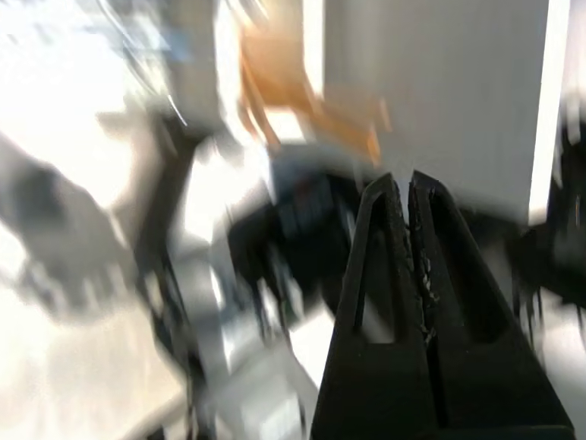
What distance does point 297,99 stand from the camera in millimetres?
408

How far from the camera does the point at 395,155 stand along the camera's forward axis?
0.347 metres

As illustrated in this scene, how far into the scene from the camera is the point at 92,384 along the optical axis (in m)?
1.023

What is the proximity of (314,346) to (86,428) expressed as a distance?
0.710 m

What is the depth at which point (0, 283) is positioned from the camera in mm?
911

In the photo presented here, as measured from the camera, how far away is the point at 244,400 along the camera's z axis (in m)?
0.528

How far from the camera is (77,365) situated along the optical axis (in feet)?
3.288

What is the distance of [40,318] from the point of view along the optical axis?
95.2cm

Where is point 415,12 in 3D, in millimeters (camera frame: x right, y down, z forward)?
(80, -137, 317)

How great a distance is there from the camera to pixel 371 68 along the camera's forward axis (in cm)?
36.2

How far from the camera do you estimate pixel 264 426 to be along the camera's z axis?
0.527 m

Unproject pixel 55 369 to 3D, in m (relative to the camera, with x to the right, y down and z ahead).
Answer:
(-0.437, 0.278, 0.985)

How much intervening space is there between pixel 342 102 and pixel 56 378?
2.829 feet

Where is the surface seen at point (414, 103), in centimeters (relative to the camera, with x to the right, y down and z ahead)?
(8.1, -7.8, 32.5)

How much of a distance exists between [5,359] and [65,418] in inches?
6.62

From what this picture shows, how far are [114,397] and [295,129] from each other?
85.1 cm

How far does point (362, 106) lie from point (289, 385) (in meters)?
0.318
